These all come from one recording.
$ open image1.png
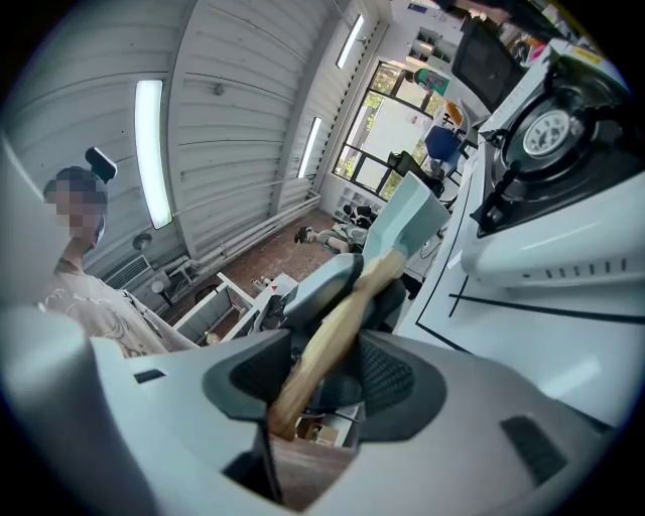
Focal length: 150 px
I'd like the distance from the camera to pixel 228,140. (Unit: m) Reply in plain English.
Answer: 1.45 meters or so.
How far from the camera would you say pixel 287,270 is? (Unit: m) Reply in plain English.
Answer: Approximately 2.62 meters.
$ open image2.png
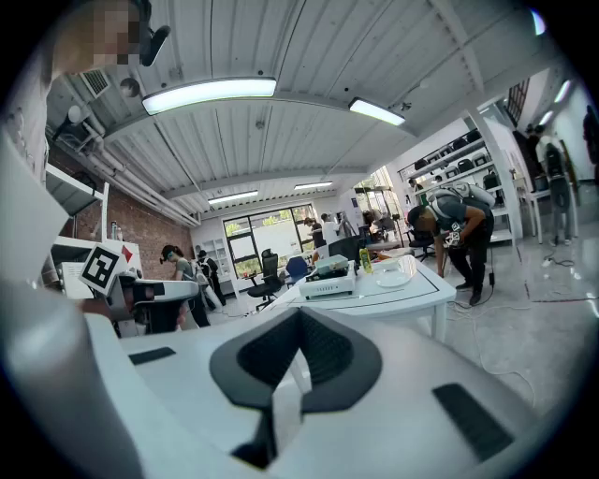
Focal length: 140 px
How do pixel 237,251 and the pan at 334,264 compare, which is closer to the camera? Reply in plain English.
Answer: The pan at 334,264 sits closer.
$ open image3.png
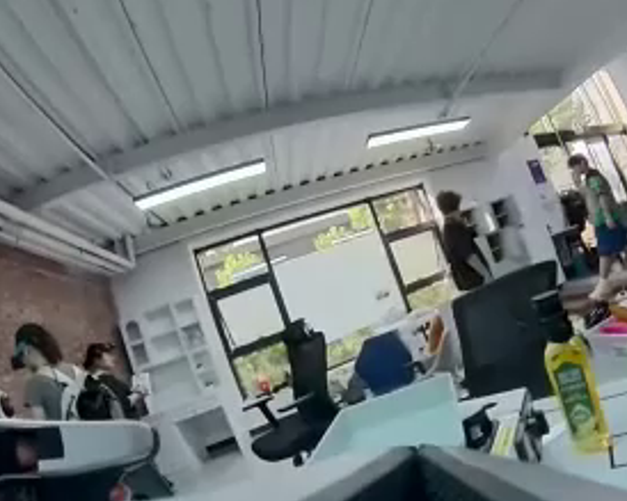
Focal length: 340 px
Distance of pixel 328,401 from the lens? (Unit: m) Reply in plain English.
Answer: It's about 2.06 meters away.
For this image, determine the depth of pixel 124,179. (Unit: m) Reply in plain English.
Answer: Somewhere near 3.20 meters.
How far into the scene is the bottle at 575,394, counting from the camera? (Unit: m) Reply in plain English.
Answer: Looks like 0.29 meters.
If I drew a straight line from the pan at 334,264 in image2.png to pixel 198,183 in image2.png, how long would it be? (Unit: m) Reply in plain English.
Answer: roughly 3.28 meters
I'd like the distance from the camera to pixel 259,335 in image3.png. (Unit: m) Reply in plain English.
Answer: 4.17 meters, roughly.
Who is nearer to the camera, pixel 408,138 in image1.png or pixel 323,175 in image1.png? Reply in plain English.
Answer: Pixel 408,138 in image1.png, it seems.
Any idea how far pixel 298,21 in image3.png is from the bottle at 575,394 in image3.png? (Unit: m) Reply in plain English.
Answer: ~2.47 meters
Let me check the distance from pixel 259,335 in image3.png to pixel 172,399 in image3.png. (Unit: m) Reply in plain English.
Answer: I'd say 1.28 meters.
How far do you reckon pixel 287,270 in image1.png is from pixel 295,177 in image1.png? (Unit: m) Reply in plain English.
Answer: Estimated: 2.06 meters.
